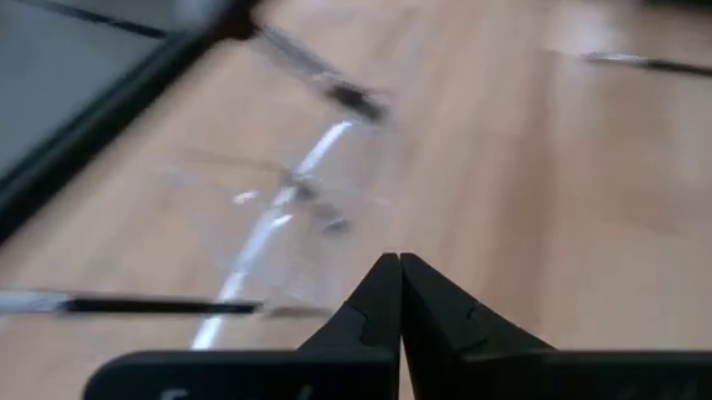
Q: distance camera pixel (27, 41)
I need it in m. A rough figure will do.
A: 1.81 meters
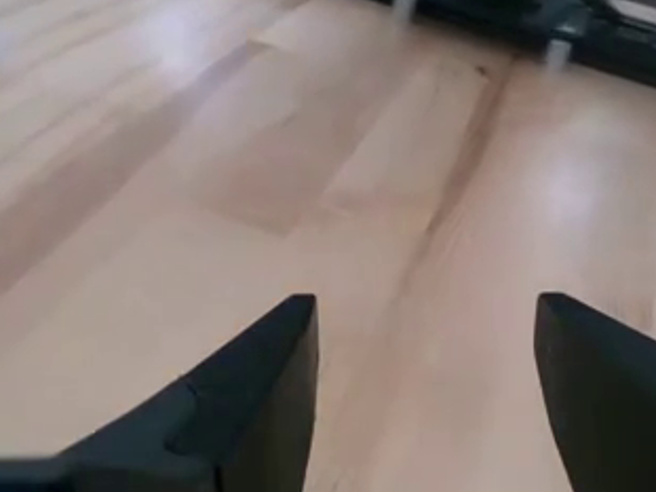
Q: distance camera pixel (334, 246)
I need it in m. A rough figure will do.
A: 0.26 meters
